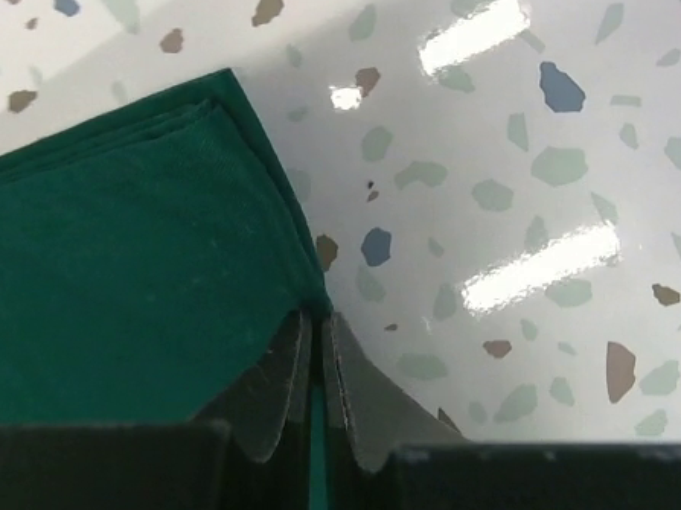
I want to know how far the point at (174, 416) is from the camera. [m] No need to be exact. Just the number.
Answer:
0.26
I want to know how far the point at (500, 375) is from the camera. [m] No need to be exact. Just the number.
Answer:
0.25
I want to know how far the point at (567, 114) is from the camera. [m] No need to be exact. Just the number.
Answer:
0.22
